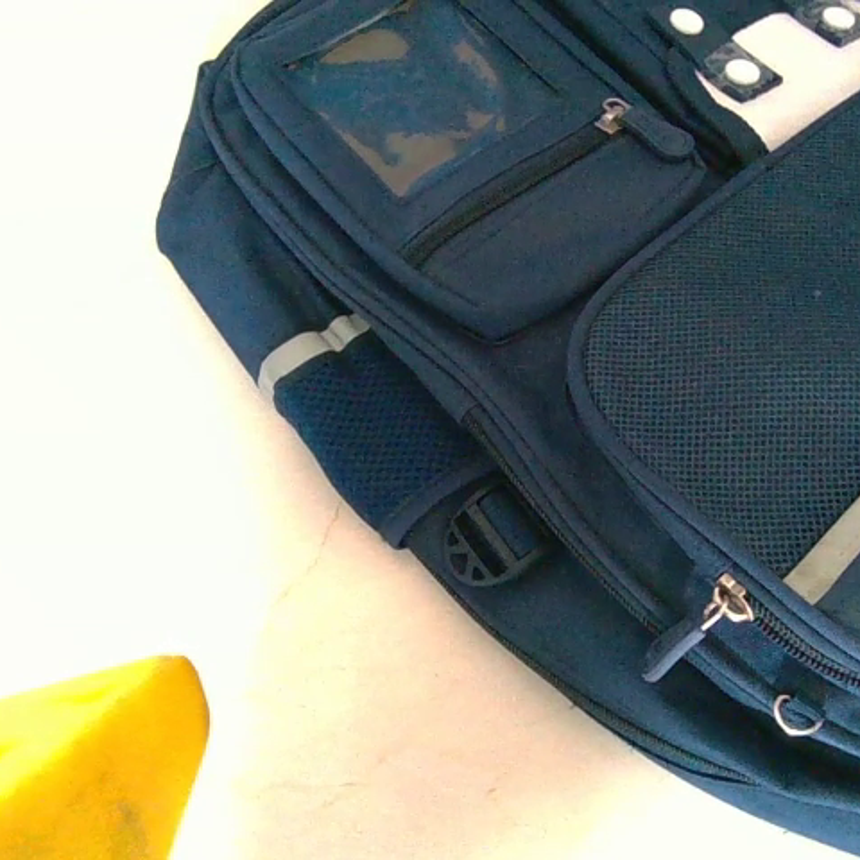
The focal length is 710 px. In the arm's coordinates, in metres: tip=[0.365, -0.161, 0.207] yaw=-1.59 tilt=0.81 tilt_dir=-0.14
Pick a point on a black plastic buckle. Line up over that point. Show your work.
Black plastic buckle: at (482, 538)
Where the gripper would land: (482, 688)
Error right in the image ~ -0.002 m
Error up in the image ~ 0.049 m
Image right, in the arm's axes = (cos(yaw), sin(yaw)) = (cos(-1.59), sin(-1.59)) = (-0.019, -1.000)
Image up, in the arm's axes = (-sin(yaw), cos(yaw)) = (1.000, -0.019)
Move = error right * image right + error up * image up = -0.002 * (-0.019, -1.000) + 0.049 * (1.000, -0.019) = (0.049, 0.001) m
Target = tip + move = (0.365, -0.161) + (0.049, 0.001) = (0.414, -0.160) m
Length of the move = sqrt(0.049**2 + 0.001**2) = 0.049 m
Lined up already (within 0.02 m)? 0.049 >= 0.02, so no
